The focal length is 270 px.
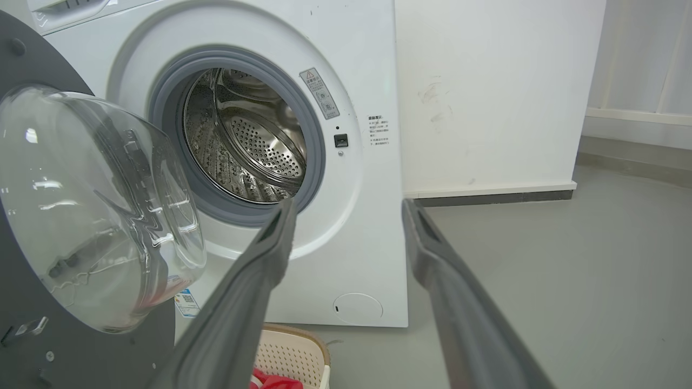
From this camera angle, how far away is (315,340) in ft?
1.62

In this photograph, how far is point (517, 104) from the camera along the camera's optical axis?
91.8 centimetres

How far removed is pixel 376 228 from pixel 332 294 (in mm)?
209

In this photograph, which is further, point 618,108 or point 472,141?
point 618,108

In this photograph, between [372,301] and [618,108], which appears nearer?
[372,301]

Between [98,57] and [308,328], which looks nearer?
[98,57]

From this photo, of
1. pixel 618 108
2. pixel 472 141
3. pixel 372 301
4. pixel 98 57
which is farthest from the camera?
pixel 618 108

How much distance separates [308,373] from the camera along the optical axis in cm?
53.4

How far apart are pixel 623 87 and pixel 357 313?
1.49 meters

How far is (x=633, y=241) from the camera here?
0.79 meters

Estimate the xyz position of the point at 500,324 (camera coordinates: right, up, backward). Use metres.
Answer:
(0.038, -0.032, -0.062)

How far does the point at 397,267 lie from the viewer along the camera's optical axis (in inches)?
21.43

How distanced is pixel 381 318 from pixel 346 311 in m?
0.08

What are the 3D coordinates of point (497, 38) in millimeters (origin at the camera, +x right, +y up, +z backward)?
(499, 495, -842)

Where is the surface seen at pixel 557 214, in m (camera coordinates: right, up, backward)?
(0.796, -0.084, -0.969)

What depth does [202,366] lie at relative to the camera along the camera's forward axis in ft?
0.17

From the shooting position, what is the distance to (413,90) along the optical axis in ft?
3.10

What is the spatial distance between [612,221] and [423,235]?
120.5 cm

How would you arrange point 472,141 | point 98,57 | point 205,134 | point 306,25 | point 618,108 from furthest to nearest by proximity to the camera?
point 618,108
point 472,141
point 205,134
point 98,57
point 306,25

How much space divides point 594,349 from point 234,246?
2.655 ft

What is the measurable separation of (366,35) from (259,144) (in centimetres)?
62.5

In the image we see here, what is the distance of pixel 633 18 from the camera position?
97.5cm

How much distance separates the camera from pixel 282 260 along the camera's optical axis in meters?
0.09
